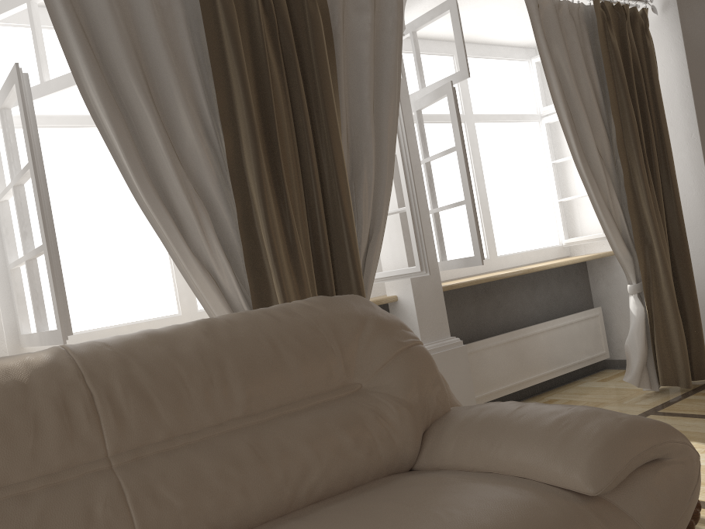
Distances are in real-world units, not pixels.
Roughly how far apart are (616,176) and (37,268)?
9.85 ft

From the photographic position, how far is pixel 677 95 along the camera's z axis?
418 cm

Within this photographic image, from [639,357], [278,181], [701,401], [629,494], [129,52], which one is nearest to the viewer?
[629,494]

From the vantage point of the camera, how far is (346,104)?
284 centimetres

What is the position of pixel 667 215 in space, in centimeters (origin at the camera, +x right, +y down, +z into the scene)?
(182, -28, 402)

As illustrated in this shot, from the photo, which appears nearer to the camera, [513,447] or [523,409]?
[513,447]

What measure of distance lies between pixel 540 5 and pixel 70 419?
323 centimetres

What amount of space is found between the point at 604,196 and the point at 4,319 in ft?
9.94

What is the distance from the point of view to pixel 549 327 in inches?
171

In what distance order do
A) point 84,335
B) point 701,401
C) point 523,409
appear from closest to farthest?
point 523,409
point 84,335
point 701,401

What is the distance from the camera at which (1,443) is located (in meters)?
1.25

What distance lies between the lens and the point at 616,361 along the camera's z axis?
4724 millimetres

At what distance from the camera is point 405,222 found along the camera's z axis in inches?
133

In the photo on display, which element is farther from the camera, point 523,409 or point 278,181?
point 278,181

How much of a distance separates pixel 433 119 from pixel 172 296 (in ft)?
6.55

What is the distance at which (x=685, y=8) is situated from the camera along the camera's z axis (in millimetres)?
4166

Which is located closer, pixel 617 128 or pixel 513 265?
pixel 617 128

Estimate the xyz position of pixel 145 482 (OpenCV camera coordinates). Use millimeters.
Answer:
(-400, 422, 1313)

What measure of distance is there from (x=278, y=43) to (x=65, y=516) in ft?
6.14

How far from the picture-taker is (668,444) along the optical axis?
4.66 feet

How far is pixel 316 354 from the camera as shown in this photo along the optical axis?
169cm

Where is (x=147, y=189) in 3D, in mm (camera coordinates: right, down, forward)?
(-673, -246, 2250)

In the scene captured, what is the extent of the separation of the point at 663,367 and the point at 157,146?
2.95m
